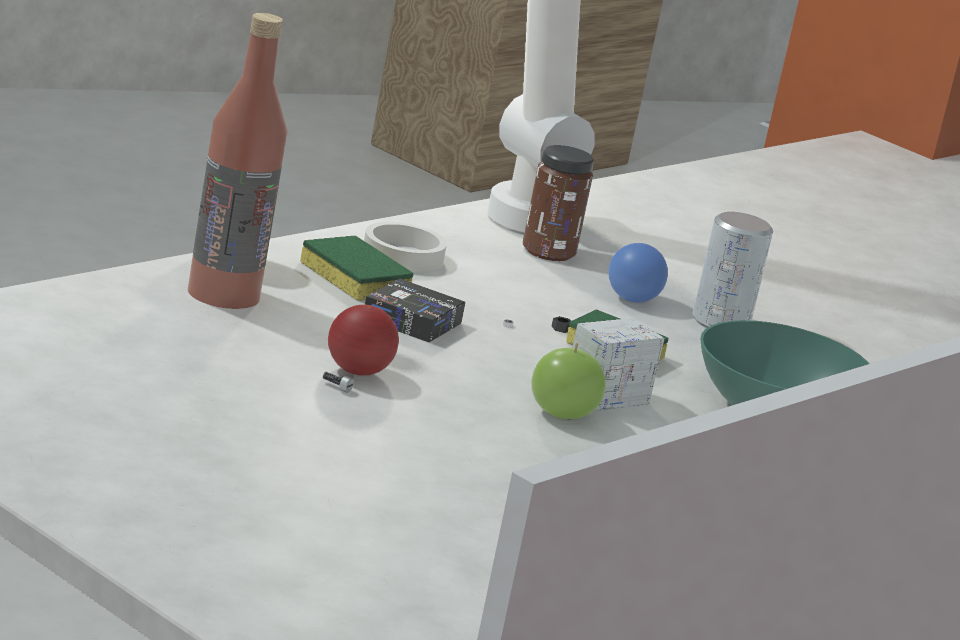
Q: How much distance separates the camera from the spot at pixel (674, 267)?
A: 3.02 m.
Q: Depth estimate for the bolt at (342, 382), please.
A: 2.50 m.
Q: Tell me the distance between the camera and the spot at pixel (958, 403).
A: 2.16 m.
